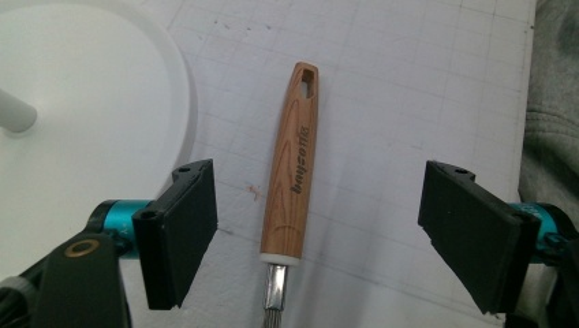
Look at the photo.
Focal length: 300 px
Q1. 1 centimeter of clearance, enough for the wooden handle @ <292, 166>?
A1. No.

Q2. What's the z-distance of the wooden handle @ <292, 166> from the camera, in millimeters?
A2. About 157 millimeters.

